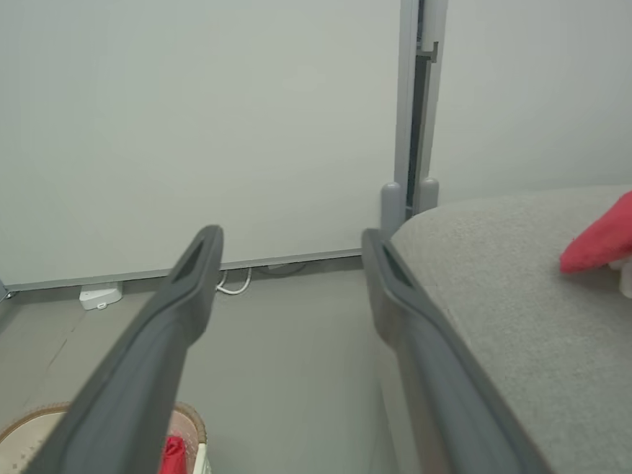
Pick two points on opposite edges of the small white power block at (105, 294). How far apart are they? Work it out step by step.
True span ≈ 10.0 cm
Endpoints: (79, 298), (122, 293)
Span in the image = √((122 − 79)² + (298 − 293)²) = 43 px
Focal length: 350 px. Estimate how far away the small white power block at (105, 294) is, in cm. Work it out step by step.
Depth = focal length × true span ÷ span in the image = 350 × 10.0 ÷ 43 = 81.4 cm
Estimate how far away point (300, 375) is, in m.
0.646
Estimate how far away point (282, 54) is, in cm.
59.3
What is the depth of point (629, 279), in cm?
25.5
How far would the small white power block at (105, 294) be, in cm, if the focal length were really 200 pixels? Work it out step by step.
Depth = focal length × true span ÷ span in the image = 200 × 10.0 ÷ 43 = 46.5 cm
